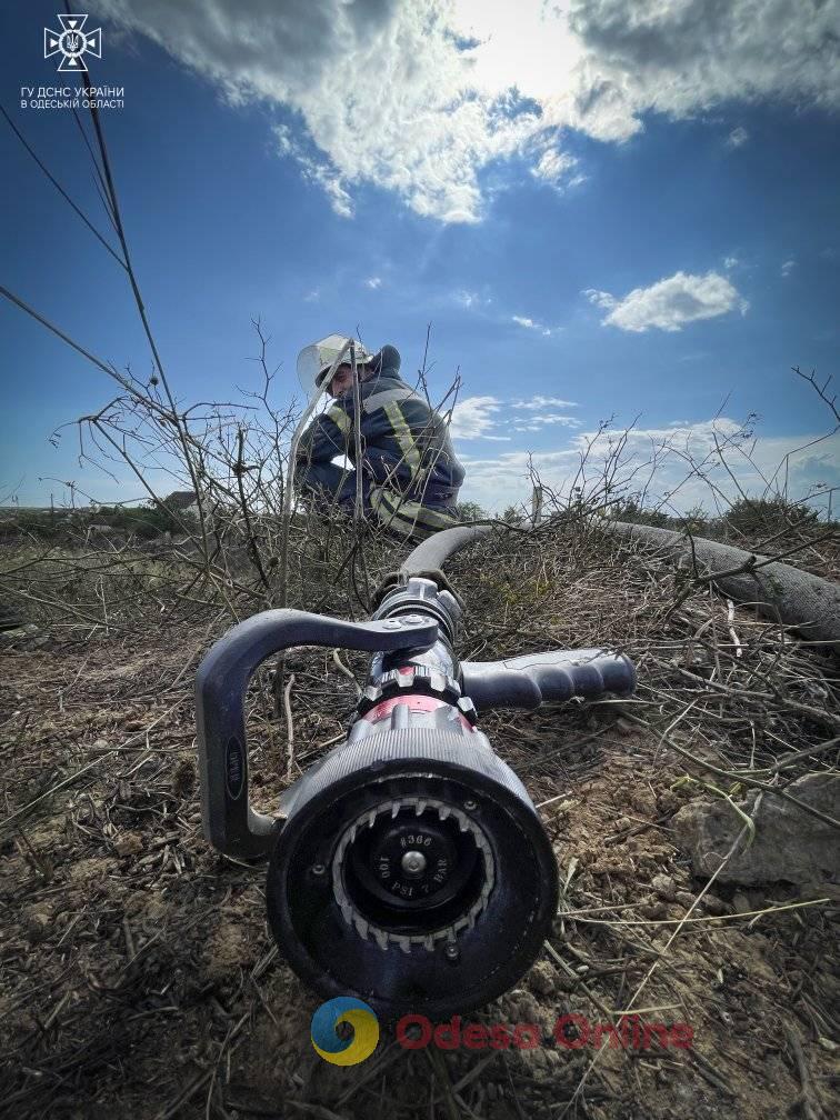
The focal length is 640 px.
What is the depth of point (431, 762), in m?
0.569
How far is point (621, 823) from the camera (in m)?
0.921
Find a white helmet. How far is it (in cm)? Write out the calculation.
Location: (326, 360)
Opposite edges: (298, 376), (359, 341)
Size in the image = sqrt((359 - 298)^2 + (376 - 341)^2) = 70 px
True size ≈ 27.0 cm
Depth = focal length * true size / size in the image = 640 * 27.0 / 70 = 246.9 cm
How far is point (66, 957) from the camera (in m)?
0.728
